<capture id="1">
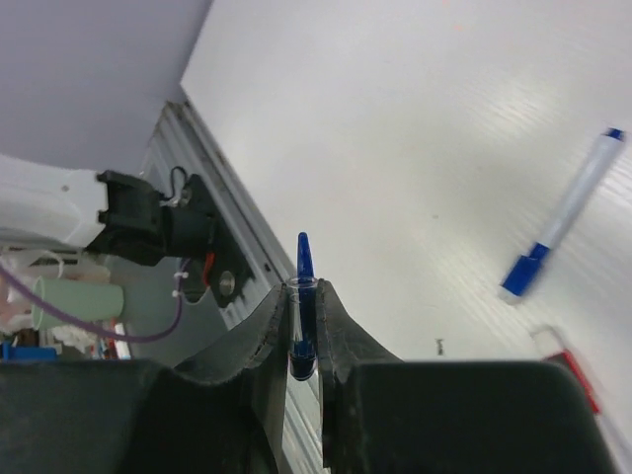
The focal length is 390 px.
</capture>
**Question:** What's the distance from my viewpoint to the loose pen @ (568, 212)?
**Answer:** 22.2 cm

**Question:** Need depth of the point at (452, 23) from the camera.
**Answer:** 28.8 cm

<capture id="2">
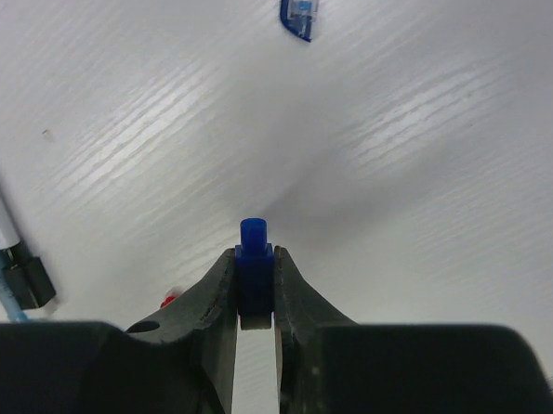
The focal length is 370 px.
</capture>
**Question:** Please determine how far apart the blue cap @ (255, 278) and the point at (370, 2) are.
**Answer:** 10.4 cm

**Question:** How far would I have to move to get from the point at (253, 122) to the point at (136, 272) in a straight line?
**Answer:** 9.3 cm

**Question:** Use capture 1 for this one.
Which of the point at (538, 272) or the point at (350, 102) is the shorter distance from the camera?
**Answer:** The point at (538, 272)

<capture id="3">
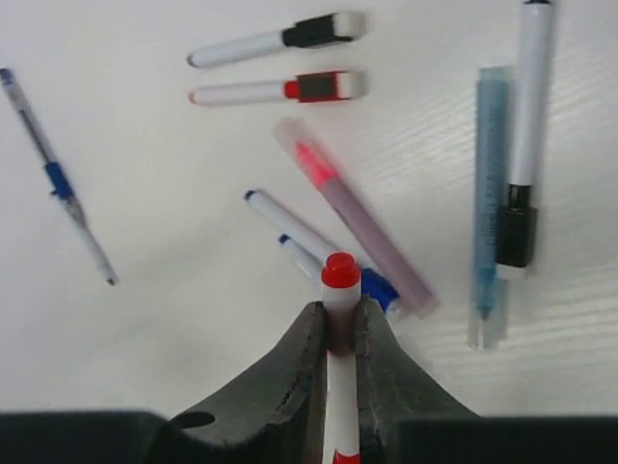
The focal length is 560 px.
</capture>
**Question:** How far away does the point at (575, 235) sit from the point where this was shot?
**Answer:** 20.7 cm

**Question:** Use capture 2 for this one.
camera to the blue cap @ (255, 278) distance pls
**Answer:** 12.4 cm

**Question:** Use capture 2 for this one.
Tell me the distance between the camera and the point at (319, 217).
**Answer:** 16.1 cm

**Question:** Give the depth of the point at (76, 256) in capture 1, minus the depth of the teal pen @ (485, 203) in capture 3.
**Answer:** 48.0 cm

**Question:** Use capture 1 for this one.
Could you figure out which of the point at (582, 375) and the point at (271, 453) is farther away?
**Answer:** The point at (582, 375)

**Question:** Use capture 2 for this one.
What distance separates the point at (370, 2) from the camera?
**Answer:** 12.8 cm

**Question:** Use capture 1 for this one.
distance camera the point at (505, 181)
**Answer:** 24.9 cm

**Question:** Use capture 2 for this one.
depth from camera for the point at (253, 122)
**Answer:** 14.6 cm

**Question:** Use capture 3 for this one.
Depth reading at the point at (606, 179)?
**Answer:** 19.6 cm

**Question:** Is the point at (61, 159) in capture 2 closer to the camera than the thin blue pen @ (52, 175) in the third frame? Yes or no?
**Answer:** Yes

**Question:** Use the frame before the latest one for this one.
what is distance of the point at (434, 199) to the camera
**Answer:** 15.6 cm

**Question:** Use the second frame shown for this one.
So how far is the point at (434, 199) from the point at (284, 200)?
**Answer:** 6.3 cm

